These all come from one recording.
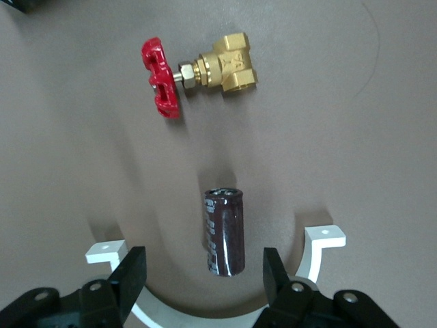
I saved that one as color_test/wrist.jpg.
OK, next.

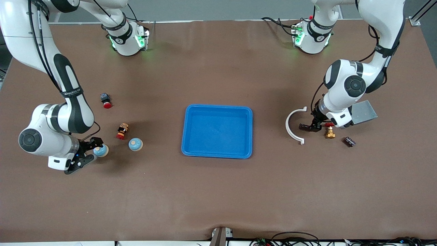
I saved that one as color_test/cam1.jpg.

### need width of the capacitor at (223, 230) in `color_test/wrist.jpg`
about 2.6cm

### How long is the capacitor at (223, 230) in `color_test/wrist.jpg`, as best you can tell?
about 6.4cm

